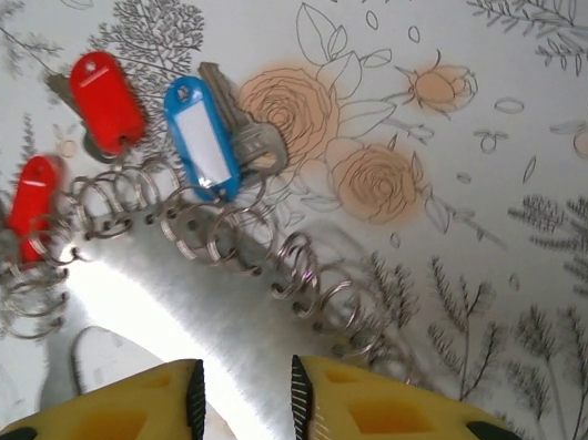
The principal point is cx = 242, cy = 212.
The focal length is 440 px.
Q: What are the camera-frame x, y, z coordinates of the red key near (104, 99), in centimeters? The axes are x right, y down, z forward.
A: [-5.6, -4.6, 17.4]
